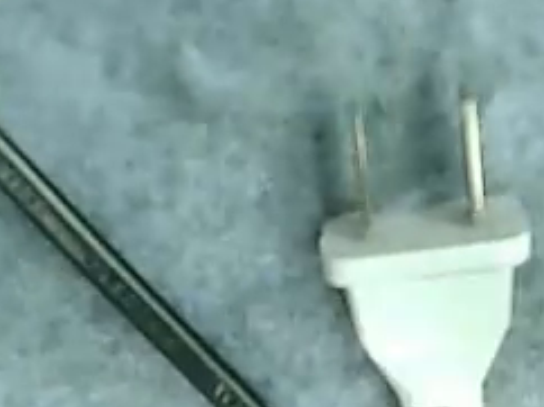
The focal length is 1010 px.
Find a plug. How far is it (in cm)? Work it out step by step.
Position in the image: (428, 277)
Opposite edges: (359, 332), (526, 259)
Span in pixels = √((526 − 359)² + (332 − 259)²) = 182 px
Actual span ≈ 2.1 cm
Distance from the camera = focal length × actual span ÷ span in pixels = 1010 × 2.1 ÷ 182 = 11.7 cm
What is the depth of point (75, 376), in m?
0.133
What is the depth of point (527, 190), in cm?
12.3
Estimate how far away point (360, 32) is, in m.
0.116
